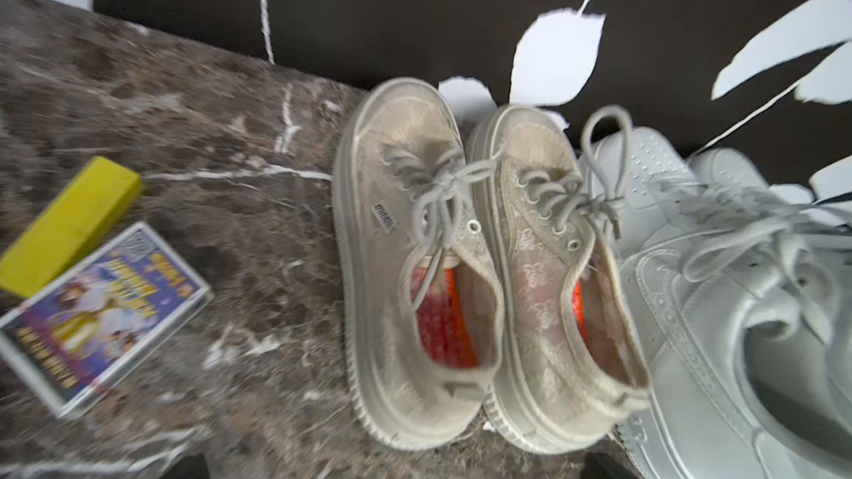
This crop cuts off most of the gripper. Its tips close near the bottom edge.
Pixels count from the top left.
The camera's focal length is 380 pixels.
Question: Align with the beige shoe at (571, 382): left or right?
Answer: Right.

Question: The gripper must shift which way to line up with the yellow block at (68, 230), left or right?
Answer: Left.

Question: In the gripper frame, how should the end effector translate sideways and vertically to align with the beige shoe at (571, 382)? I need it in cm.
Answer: 9.7 centimetres to the right, 5.8 centimetres down.

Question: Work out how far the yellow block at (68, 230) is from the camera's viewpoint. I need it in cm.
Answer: 22.4 centimetres.

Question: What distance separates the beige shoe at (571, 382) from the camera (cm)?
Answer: 20.0 centimetres.

